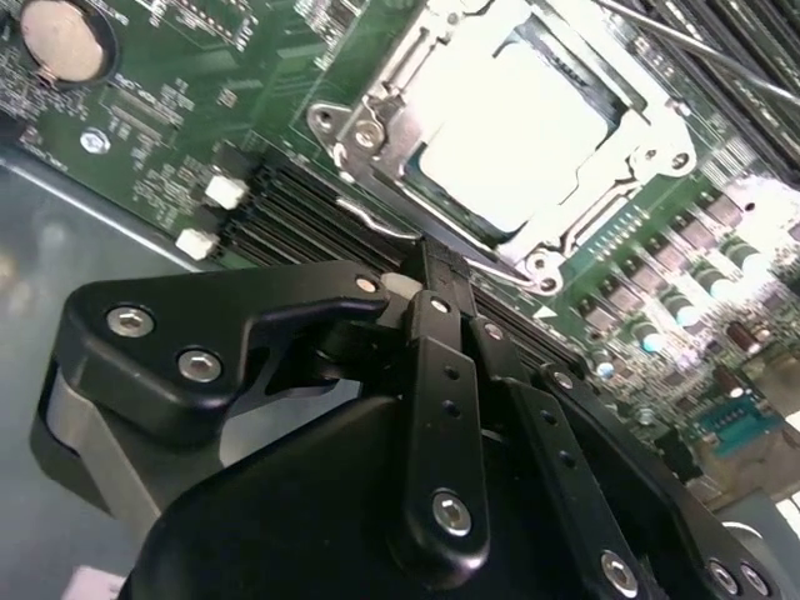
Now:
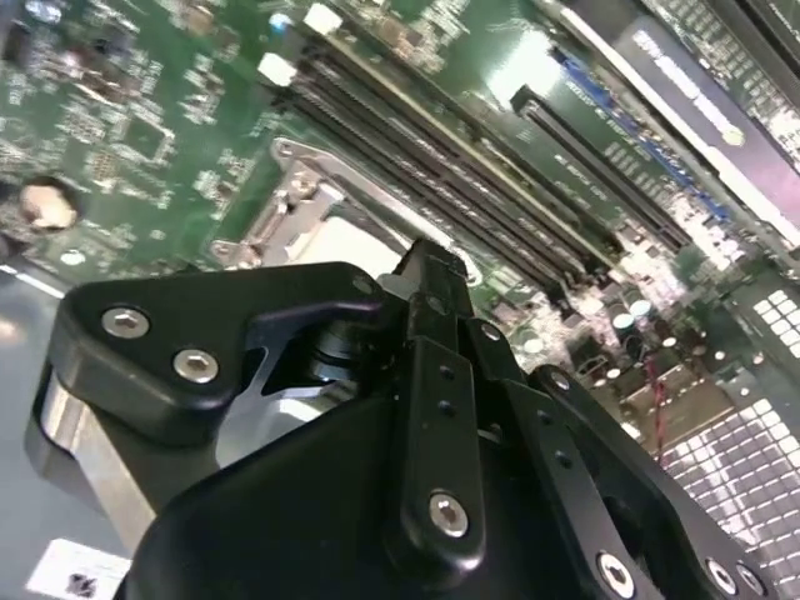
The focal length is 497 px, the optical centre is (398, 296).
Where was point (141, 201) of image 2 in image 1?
[210, 37]
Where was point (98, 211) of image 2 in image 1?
[137, 57]
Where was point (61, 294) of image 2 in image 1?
[76, 201]
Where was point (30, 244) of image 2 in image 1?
[32, 121]
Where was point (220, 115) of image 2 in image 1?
out of view
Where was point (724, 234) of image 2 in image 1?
out of view
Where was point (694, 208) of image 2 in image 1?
out of view
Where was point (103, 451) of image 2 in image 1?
on the gripper
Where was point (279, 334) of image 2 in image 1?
on the gripper
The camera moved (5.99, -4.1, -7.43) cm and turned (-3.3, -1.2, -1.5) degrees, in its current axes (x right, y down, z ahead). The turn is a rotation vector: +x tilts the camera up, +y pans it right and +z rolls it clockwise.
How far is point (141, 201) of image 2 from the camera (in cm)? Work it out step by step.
Match in image 1: (210, 37)
Lens distortion: small
Without the rotation = (210, 37) rotated by (3.3, 1.2, 1.5) degrees = (223, -3)
Disparity in y = -3 - 201 = -204 px
Pixels from centre = -3 - 296 = -299 px
Depth = (focal length * move down - pixels from centre * move ahead) / disparity = (497 * (-4.1) - (-299) * (-7.43)) / (-204) = (-2037.7 - 2221.57) / (-204) = -4259.27 / (-204) = 20.9 cm
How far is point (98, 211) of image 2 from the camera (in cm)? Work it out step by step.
Match in image 1: (137, 57)
Lens distortion: small
Without the rotation = (137, 57) rotated by (3.3, 1.2, 1.5) degrees = (149, 17)
Disparity in y = 17 - 211 = -194 px
Pixels from centre = 17 - 296 = -279 px
Depth = (focal length * move down - pixels from centre * move ahead) / disparity = (497 * (-4.1) - (-279) * (-7.43)) / (-194) = (-2037.7 - 2072.97) / (-194) = -4110.67 / (-194) = 21.2 cm
